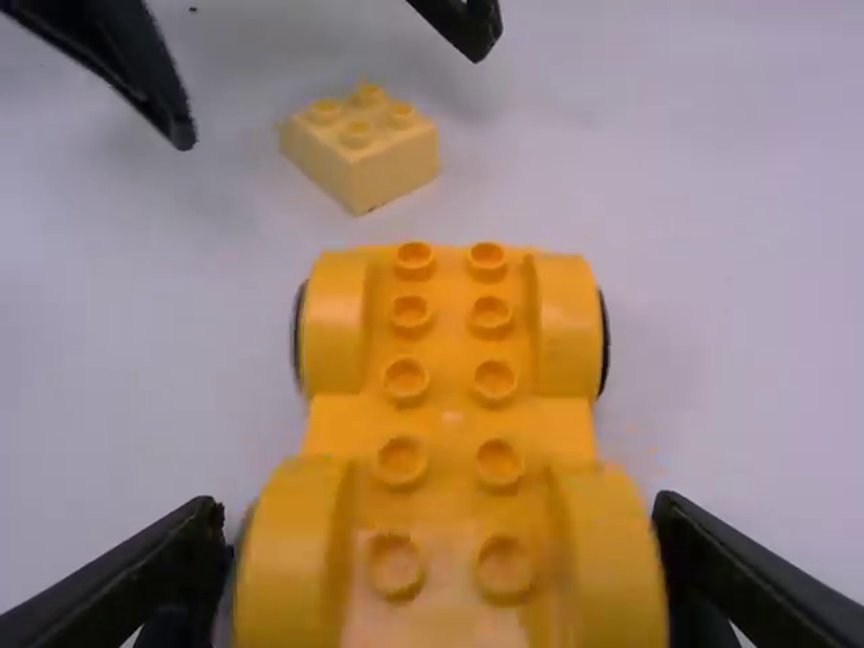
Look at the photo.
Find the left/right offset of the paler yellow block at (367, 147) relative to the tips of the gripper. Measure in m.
0.020 to the left
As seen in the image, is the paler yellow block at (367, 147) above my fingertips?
yes
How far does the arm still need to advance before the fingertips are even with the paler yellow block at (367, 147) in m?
0.091
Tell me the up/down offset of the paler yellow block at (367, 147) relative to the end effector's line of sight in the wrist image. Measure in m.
0.053 up
